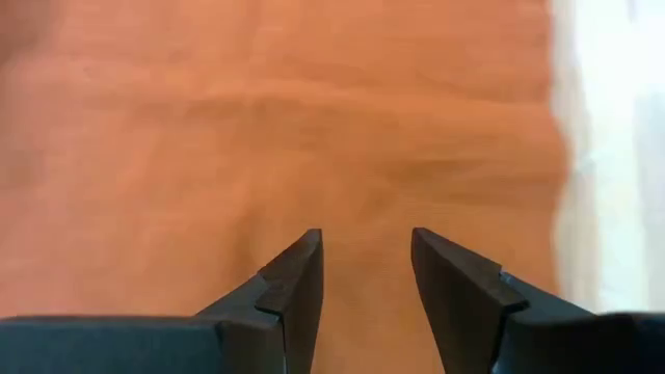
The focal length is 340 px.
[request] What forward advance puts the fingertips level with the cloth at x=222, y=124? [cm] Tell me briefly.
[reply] 3.7 centimetres ahead.
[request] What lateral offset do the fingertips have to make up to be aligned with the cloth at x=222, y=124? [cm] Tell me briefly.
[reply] It comes to 5.5 centimetres left.
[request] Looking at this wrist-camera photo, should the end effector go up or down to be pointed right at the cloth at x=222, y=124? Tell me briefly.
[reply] Up.
